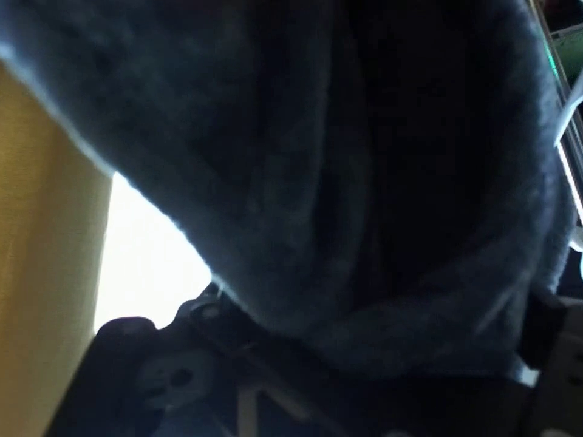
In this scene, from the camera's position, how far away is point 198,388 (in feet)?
0.373

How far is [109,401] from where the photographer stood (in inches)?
3.26

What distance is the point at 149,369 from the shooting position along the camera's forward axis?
0.106 metres

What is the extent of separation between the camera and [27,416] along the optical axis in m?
0.679

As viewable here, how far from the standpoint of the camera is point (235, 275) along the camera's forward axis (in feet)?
0.318

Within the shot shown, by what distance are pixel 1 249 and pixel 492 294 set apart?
0.813m

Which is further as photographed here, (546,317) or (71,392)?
(546,317)

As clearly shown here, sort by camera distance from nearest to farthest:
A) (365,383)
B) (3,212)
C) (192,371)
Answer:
(365,383) < (192,371) < (3,212)

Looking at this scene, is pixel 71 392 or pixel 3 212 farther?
pixel 3 212

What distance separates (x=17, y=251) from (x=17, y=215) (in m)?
0.063

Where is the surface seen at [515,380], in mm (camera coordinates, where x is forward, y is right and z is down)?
(95, 47, 34)

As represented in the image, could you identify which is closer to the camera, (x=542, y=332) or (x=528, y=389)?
(x=528, y=389)

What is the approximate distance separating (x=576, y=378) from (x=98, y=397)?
91mm

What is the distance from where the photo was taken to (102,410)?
3.16 inches

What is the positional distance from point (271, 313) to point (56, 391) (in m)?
0.771

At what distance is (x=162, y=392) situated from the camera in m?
0.113

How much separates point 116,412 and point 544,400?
2.98 inches

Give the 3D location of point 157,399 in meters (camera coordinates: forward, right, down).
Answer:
(0.112, -0.034, 0.046)

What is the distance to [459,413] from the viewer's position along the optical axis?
85mm

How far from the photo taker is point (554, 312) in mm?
125

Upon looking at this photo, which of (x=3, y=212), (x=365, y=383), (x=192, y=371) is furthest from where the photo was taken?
(x=3, y=212)

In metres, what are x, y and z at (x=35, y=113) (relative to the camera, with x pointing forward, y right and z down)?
(0.827, -0.479, -0.197)

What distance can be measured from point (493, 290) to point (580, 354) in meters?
0.021
